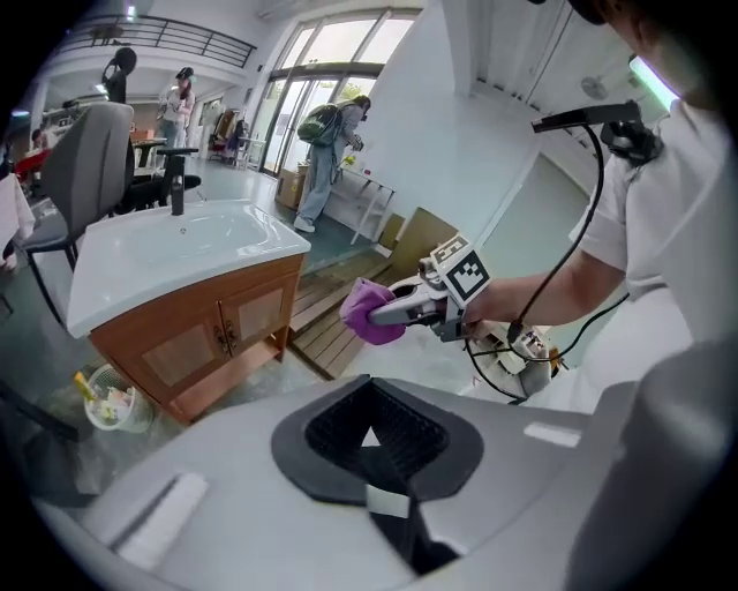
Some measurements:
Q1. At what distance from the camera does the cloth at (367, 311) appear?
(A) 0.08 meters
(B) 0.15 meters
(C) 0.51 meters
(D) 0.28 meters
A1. D

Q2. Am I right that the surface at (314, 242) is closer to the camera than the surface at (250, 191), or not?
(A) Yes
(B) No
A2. A

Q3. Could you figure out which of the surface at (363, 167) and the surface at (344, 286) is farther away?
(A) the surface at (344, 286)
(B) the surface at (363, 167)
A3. B

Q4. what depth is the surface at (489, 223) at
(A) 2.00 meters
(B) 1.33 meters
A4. A

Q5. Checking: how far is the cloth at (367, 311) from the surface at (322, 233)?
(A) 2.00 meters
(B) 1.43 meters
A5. A

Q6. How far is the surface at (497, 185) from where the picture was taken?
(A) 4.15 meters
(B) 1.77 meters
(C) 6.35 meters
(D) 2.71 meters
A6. B

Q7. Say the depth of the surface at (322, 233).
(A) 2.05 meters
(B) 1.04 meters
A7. A

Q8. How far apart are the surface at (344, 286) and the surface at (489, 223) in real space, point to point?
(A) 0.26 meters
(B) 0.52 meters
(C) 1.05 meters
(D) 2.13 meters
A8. D

